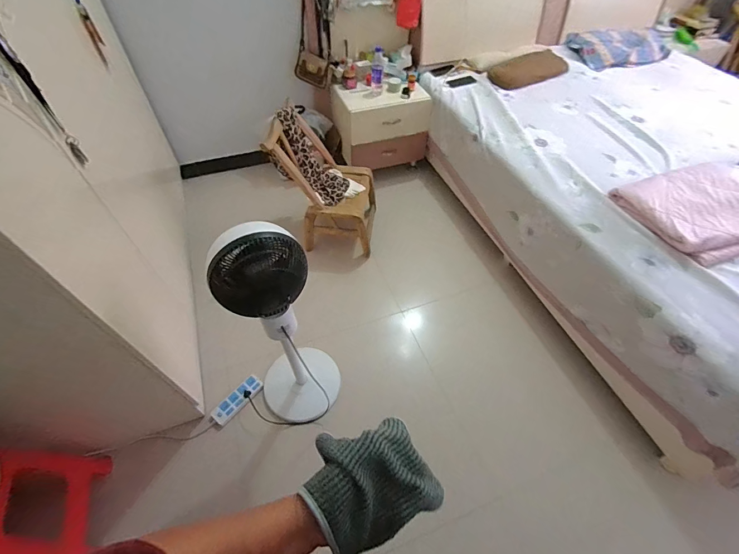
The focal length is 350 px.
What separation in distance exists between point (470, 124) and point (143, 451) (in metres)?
1.84

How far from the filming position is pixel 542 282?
1.54m

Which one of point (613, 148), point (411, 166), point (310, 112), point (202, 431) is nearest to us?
point (202, 431)

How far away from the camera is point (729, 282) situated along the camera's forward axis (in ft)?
3.63

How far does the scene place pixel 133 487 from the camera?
3.741ft

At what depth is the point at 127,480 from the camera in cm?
113.8

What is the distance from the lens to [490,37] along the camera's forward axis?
187.1 centimetres

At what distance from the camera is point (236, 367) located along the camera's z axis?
4.540 ft

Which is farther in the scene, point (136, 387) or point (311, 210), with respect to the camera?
point (311, 210)

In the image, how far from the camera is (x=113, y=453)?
1124 millimetres

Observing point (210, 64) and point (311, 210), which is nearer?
point (311, 210)

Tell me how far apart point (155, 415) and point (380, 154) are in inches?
62.42

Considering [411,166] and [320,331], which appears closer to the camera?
[320,331]

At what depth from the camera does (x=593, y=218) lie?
50.22 inches

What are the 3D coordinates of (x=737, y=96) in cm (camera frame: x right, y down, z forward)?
(176.9, -86.9, 170.2)

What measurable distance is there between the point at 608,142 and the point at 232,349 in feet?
5.91

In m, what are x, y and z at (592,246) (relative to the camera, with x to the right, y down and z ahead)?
(0.757, -0.103, 1.205)

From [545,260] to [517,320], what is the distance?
338 mm

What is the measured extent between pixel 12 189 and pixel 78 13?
0.80 m

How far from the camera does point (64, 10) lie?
1097 mm

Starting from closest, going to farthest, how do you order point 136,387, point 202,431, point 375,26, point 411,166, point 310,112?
point 136,387 < point 202,431 < point 375,26 < point 310,112 < point 411,166

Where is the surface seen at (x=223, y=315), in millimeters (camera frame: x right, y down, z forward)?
(-595, 157, 1440)

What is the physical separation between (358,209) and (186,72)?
1.22 metres
